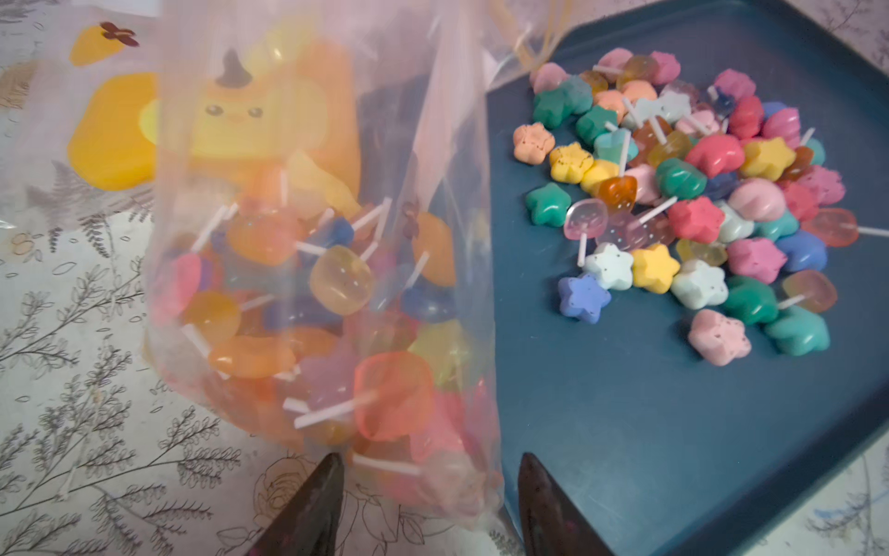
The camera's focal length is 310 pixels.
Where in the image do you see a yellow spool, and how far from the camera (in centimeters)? I'd need a view that shows the yellow spool, and this one doesn't.
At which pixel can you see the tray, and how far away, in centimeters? 626,434, 13.6 cm
